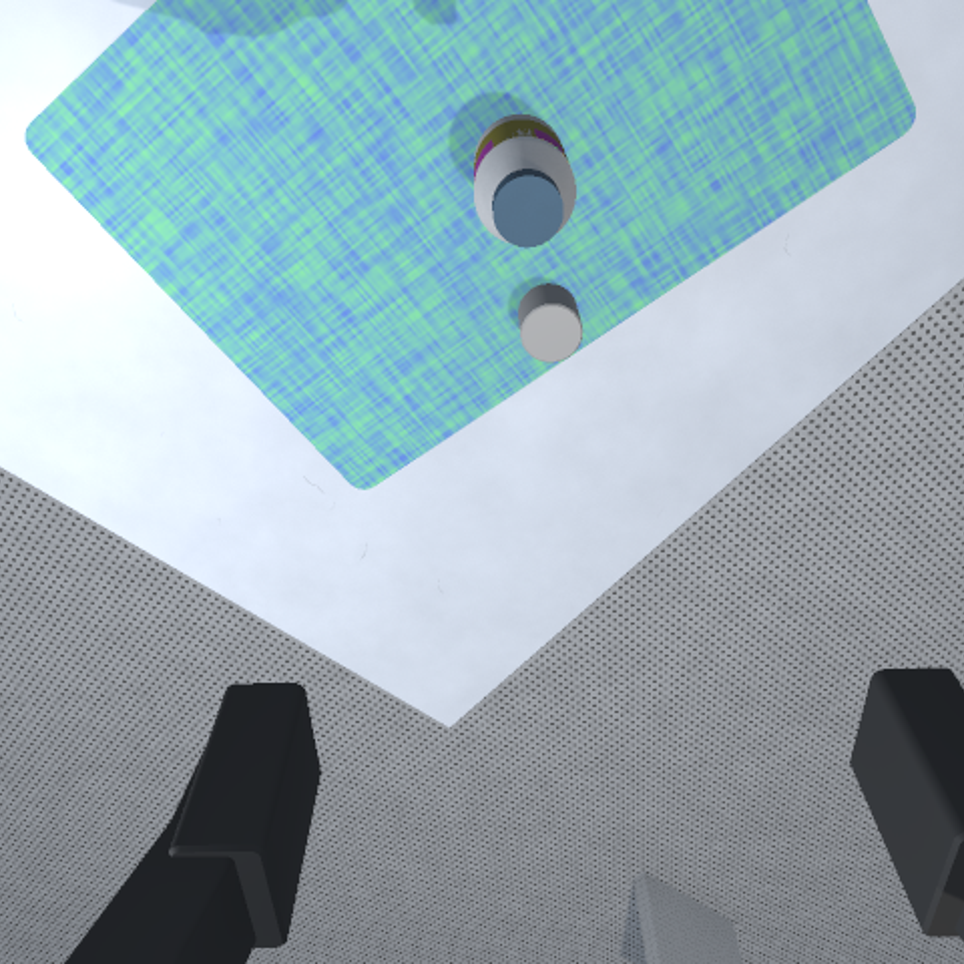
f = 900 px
**Question:** Is the spot at pixel (163, 75) on the gripper's right or left side? Answer in a sentence.
**Answer:** To bring the tool in line with the spot at pixel (163, 75), nudge it left.

**Question:** aligned with the cylinder at (549, 322) within 0.03 m? Reply YES or NO.
**Answer:** NO.

**Question:** Looking at the gripper, is the spot at pixel (864, 223) off to its left or its right? Answer in a sentence.
**Answer:** Horizontally, the spot at pixel (864, 223) is offset from the gripper to the right.

**Question:** Lateral offset, tool tip to the spot at pixel (260, 119)? Answer in a sentence.
**Answer:** The horizontal offset in the image from the tool tip to the spot at pixel (260, 119) is 0.129 m left.

**Question:** Determine if the end effector, advanced 0.9 m along its pointing direction, would still be short of the cylinder at (549, 322). Reply YES or NO.
**Answer:** NO.

**Question:** how far to strafe and how far to raise or lower to aim at the bottle at (523, 181)
Answer in a sentence.
**Answer:** Centering the claw on the bottle at (523, 181) means moving it 0.000 m left and 0.007 m up.

**Question:** What is the projected distance from the fingertips to the bottle at (523, 181) along the approach direction? Answer in a sentence.
**Answer:** Looking down the gripper's axis, the fingertips are behind the bottle at (523, 181) by 0.293 m.

